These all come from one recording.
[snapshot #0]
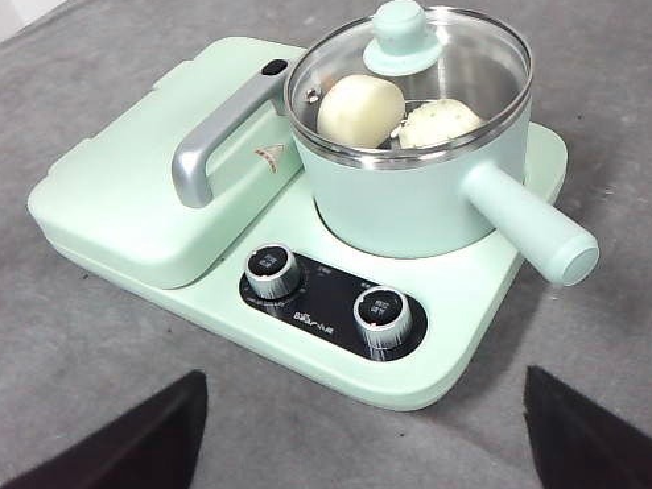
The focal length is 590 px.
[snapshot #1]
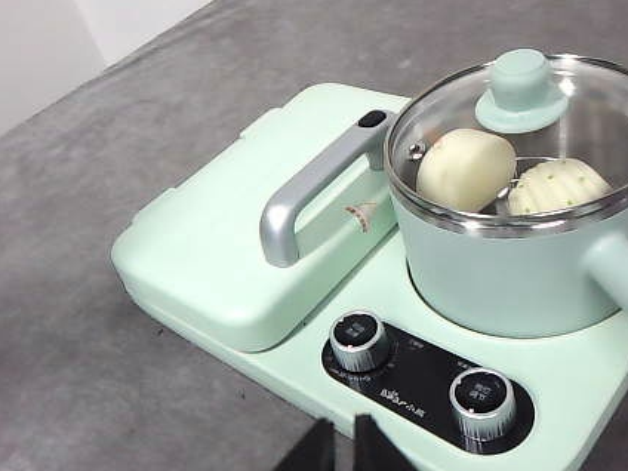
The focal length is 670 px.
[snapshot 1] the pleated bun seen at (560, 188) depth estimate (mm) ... 374
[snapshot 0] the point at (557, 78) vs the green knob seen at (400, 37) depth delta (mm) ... 234
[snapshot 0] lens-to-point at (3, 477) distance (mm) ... 410
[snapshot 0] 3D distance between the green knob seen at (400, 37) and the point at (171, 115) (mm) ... 234
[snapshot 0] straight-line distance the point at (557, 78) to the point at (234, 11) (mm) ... 451
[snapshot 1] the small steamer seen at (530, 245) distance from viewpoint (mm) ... 334
